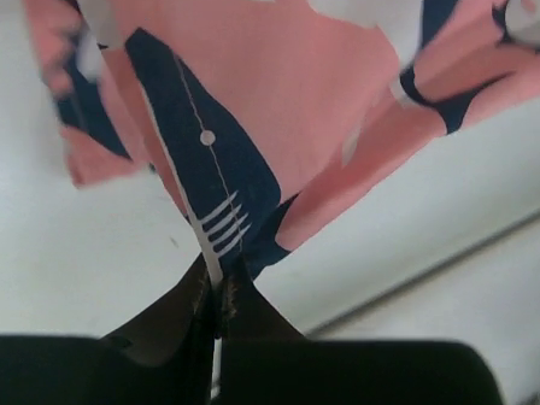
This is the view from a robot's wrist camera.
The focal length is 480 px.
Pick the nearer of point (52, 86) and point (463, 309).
point (52, 86)
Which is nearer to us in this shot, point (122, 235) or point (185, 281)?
point (185, 281)
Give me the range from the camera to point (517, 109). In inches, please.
16.5 inches
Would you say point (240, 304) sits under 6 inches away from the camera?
yes
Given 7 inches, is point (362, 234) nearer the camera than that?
no
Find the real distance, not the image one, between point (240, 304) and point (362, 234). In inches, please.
12.6 inches
